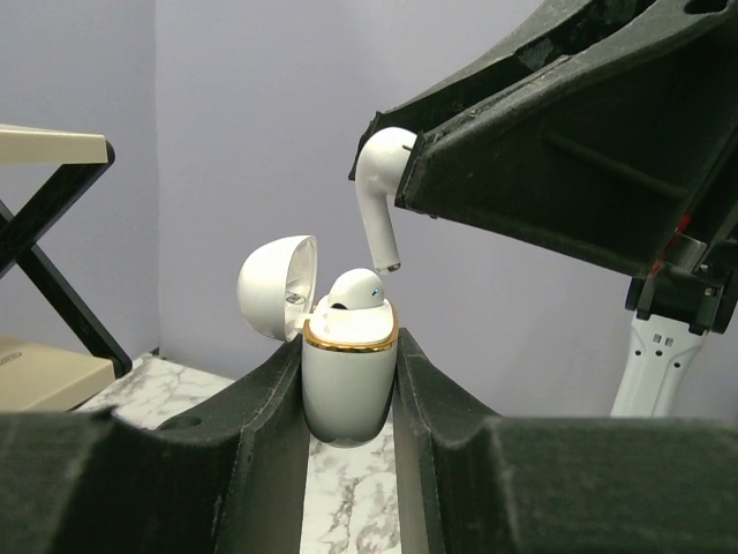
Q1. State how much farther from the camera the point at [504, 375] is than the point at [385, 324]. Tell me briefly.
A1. Roughly 24.9 inches farther from the camera.

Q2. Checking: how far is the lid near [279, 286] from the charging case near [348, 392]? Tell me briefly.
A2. Roughly 1.2 inches.

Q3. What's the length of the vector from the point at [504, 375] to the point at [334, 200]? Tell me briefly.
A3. Just about 16.1 inches.

